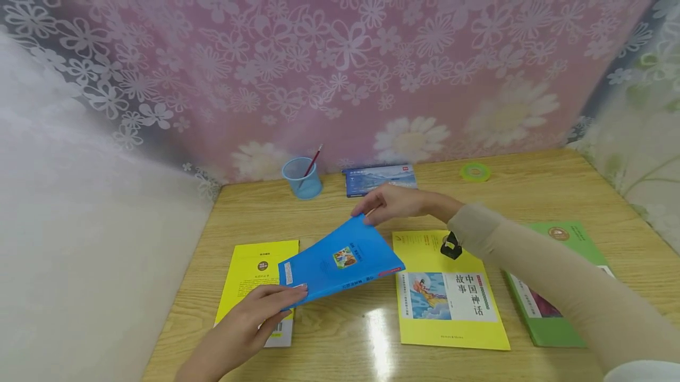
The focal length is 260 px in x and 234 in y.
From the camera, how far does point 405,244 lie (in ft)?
1.811

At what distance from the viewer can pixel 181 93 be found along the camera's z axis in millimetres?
533

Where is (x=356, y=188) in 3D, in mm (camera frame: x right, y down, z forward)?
(63, -7, 678)

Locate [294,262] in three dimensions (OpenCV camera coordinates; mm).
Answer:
(-81, 165, 528)

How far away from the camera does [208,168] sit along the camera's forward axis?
0.747 meters

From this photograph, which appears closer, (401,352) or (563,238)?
(401,352)

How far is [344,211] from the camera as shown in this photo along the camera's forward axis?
0.657m

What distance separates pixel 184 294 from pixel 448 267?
577mm

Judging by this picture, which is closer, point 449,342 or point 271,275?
point 449,342

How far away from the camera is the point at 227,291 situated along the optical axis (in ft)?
1.844

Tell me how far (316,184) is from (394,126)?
0.267 meters

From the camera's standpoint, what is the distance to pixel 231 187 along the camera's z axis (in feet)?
2.674

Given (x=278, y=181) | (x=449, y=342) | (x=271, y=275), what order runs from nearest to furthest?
(x=449, y=342) → (x=271, y=275) → (x=278, y=181)

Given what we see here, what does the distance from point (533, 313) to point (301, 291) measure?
39.0cm

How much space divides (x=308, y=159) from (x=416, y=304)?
0.461 metres

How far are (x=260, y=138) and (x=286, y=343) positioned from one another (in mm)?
499

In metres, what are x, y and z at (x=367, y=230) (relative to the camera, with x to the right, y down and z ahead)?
(0.068, 0.087, 0.507)

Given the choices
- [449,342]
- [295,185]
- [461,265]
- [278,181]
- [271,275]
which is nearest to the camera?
[449,342]

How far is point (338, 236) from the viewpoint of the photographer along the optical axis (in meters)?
0.530

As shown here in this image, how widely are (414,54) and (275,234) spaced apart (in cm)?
52.8

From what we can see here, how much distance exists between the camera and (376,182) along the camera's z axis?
679mm

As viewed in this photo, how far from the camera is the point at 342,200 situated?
68.2 centimetres

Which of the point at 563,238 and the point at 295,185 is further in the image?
the point at 295,185
